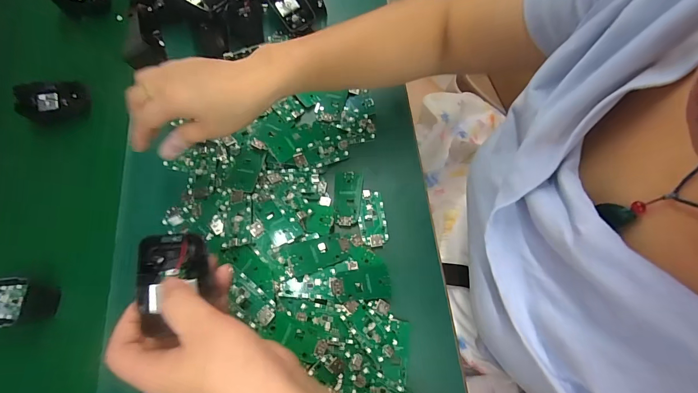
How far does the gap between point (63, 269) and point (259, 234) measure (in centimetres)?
26.7

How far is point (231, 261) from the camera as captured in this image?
34.1 centimetres

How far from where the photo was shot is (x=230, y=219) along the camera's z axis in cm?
35.9

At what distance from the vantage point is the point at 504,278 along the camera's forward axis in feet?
0.760

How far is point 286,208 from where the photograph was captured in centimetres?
36.5

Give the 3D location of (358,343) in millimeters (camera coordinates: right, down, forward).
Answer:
(9, 140, 332)

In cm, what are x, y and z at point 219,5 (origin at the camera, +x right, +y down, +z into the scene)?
(-17.1, -25.2, 46.0)

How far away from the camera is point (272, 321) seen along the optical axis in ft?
1.046

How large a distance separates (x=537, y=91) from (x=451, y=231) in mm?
186

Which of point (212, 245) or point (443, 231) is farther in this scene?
point (443, 231)

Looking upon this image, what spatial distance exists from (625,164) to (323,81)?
0.776 ft

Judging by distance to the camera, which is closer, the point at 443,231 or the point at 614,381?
the point at 614,381

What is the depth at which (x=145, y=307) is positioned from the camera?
0.221m

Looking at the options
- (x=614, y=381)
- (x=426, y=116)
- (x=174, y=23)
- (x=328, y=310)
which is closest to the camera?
(x=614, y=381)

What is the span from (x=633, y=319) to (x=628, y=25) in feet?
0.513

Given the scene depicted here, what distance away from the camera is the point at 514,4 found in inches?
11.94

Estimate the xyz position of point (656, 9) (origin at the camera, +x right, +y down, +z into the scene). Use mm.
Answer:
(164, -99, 186)

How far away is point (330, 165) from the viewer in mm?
404

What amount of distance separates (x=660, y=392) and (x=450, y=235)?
247 mm

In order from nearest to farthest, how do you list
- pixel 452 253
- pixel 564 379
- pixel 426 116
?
pixel 564 379 < pixel 452 253 < pixel 426 116

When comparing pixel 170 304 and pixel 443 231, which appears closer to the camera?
pixel 170 304

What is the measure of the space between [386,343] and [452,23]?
0.305 m

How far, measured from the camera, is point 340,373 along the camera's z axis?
0.326 metres
